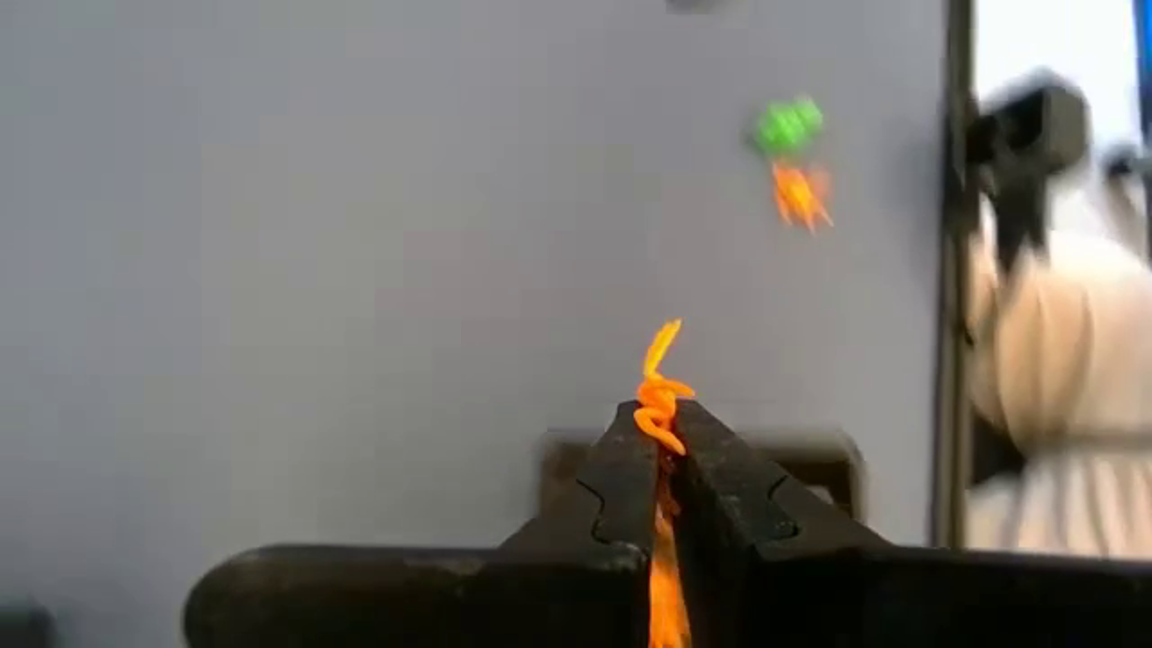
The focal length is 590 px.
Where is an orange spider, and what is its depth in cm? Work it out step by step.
Pixel: (801, 188)
Edge pixels: (799, 169), (803, 223)
Size in pixels = √((803 - 799)² + (223 - 169)²) = 54 px
Physical size ≈ 2.6 cm
Depth = focal length × physical size / size in pixels = 590 × 2.6 / 54 = 28.4 cm
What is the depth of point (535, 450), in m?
0.22
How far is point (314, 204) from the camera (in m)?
0.21
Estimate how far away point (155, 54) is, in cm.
20.1
